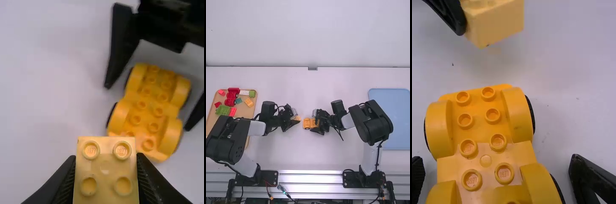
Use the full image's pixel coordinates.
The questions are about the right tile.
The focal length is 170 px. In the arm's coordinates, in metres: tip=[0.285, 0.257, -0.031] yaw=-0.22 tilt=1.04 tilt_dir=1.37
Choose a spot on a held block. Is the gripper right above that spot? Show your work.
Held block: at (496, 21)
Where the gripper would land: (496, 165)
Gap right in the image ≈ 0.004 m
Gap up in the image ≈ 0.066 m
Image right, in the arm's axes = (cos(yaw), sin(yaw)) = (cos(-0.22), sin(-0.22)) = (0.976, -0.218)
Image up, in the arm's axes = (-sin(yaw), cos(yaw)) = (0.218, 0.976)
Move = gap right · image right + gap up · image up = 0.004 · (0.976, -0.218) + 0.066 · (0.218, 0.976) = (0.018, 0.064) m
New position = tip + move = (0.285, 0.257) + (0.018, 0.064) = (0.303, 0.321) m
Distance to move = √(0.018² + 0.064²) = 0.066 m
Lined up (within 0.02 m)? 0.066 ≥ 0.02, so no
